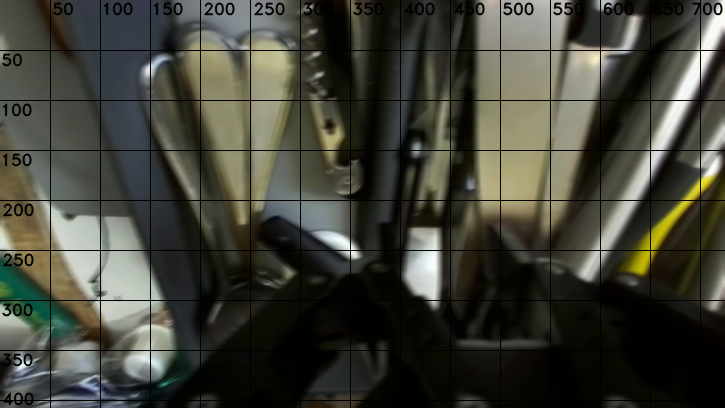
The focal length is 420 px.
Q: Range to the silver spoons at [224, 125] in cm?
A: 19.4 cm
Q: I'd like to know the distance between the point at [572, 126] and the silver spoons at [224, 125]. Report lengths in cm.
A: 16.2 cm
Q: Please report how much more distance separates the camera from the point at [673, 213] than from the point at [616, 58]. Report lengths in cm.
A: 4.2 cm
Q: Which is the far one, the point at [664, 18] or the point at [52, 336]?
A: The point at [52, 336]
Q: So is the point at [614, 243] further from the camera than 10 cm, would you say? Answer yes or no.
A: Yes
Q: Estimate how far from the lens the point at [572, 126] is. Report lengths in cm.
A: 19.4 cm
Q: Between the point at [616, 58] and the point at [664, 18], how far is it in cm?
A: 2.2 cm
